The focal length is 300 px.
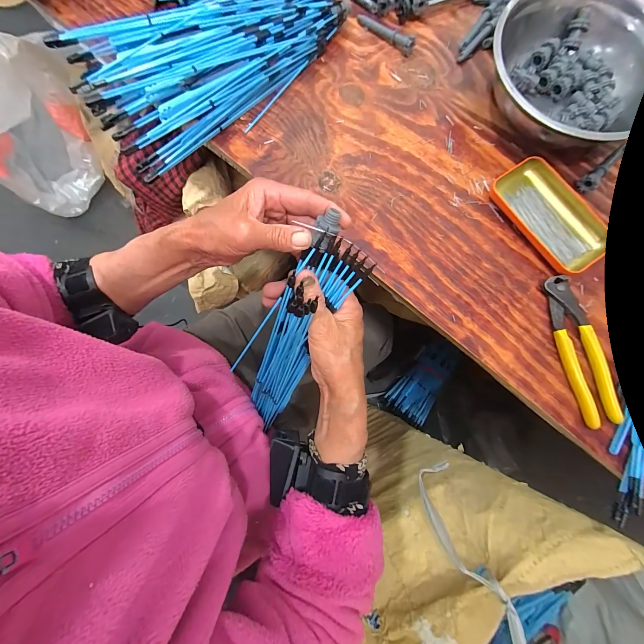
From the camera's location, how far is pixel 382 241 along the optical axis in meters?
0.37

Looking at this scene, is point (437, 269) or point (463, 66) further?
point (463, 66)

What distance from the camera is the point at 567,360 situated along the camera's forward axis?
0.33 meters

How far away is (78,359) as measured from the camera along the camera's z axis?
233mm

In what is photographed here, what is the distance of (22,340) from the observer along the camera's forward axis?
206 millimetres

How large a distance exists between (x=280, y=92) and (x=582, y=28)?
410 mm

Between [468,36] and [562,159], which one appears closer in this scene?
[562,159]

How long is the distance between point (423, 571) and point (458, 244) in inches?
17.20

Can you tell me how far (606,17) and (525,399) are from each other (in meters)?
0.49

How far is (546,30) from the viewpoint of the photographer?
400 millimetres

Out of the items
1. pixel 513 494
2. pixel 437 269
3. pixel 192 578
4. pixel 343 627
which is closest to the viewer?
pixel 192 578

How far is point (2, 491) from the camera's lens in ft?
0.46

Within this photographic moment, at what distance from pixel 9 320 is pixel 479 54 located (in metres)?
0.62

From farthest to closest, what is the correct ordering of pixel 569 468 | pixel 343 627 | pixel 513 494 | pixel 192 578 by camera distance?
pixel 569 468, pixel 513 494, pixel 343 627, pixel 192 578

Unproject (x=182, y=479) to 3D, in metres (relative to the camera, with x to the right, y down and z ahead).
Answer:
(-0.101, 0.114, 0.215)

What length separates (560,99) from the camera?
40.6 centimetres

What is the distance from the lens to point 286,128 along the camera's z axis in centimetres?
40.4

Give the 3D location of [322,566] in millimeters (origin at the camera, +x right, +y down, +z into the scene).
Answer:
(0, 202, 246)

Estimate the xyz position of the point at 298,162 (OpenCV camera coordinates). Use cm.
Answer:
(-3.1, -21.0, 39.1)

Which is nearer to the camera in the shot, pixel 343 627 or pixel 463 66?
pixel 343 627

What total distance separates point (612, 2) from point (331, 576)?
725 mm

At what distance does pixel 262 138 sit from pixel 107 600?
18.05 inches

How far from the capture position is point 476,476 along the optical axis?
0.48 m
